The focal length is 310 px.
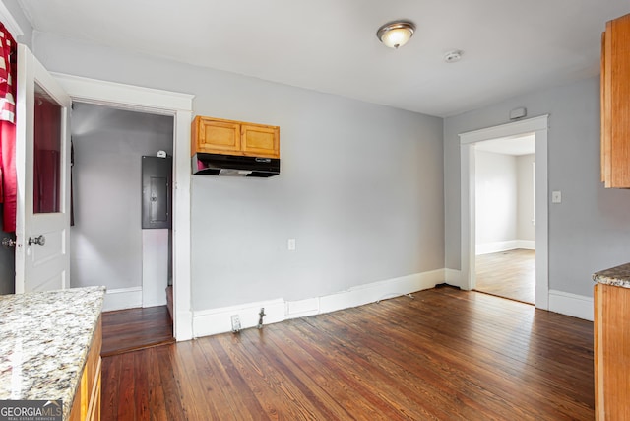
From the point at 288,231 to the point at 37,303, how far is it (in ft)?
7.85

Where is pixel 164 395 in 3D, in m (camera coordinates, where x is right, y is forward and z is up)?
(-0.99, 2.07, -1.22)

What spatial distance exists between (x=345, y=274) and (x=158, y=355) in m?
2.14

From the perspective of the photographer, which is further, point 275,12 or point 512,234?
point 512,234

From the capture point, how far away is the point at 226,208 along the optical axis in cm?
312

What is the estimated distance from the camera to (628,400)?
1.42 metres

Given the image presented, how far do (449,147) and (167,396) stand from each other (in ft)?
15.3

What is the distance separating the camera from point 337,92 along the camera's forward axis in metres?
3.71

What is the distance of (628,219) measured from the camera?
3115 mm

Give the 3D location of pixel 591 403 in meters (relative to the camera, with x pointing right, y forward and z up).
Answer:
(1.70, 1.93, -1.19)

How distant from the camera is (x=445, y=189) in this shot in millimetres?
4871

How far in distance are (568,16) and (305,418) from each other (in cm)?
324

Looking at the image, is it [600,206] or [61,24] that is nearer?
[61,24]

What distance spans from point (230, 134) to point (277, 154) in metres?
0.46

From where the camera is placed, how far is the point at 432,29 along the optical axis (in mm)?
2398

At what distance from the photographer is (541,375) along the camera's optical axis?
2273 millimetres

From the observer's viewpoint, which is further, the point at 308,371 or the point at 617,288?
the point at 308,371

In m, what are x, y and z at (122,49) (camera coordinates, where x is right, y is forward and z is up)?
(-1.64, 2.67, 1.37)

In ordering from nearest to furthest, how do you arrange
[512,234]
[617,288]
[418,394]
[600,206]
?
1. [617,288]
2. [418,394]
3. [600,206]
4. [512,234]

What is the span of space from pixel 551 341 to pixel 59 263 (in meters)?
4.10

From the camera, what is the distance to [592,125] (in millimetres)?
3336

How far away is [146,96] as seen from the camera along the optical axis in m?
2.75

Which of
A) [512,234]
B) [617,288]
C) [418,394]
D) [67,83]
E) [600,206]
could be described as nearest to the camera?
[617,288]
